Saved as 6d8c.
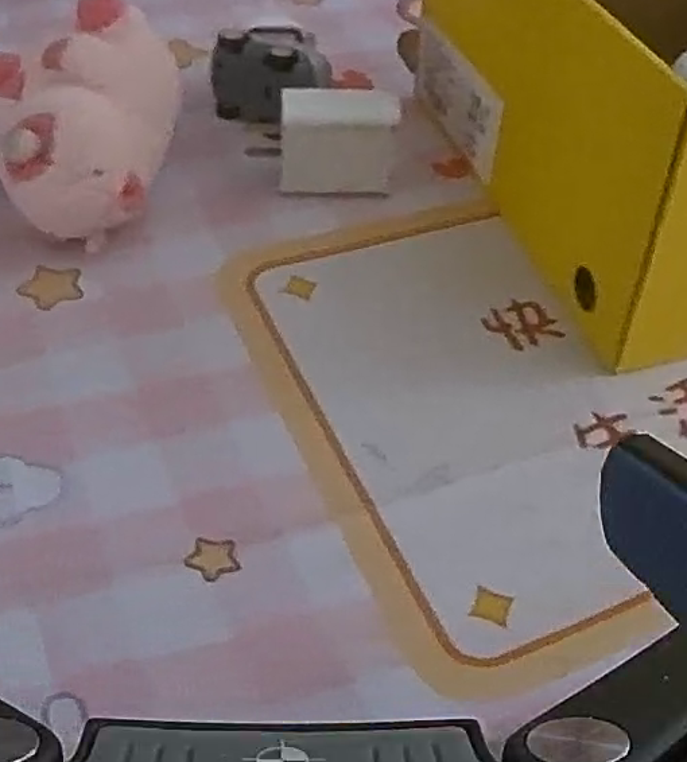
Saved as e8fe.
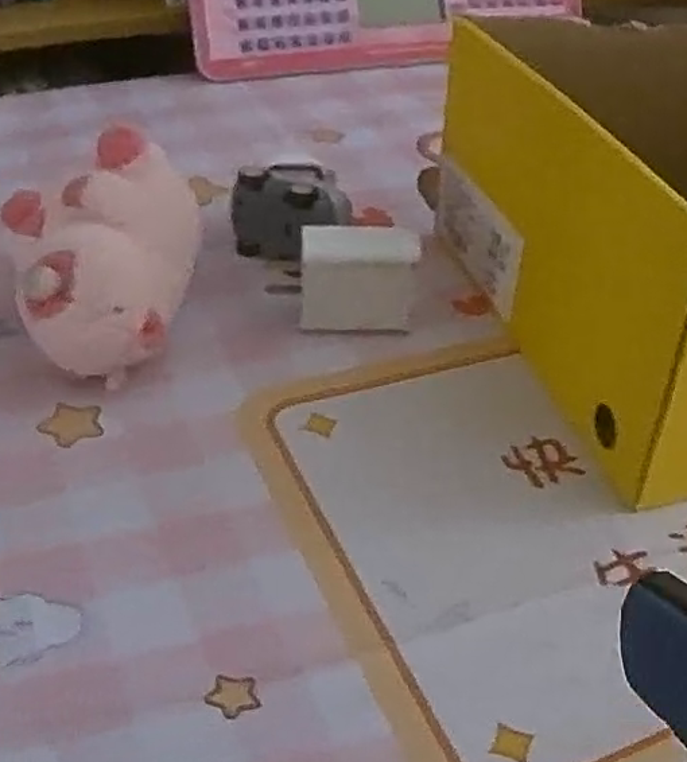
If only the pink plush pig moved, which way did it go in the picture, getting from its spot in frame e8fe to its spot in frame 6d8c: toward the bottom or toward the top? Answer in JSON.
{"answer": "toward the top"}
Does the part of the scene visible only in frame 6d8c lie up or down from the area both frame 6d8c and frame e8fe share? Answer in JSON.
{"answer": "down"}
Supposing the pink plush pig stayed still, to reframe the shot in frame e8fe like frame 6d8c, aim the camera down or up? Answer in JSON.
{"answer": "down"}
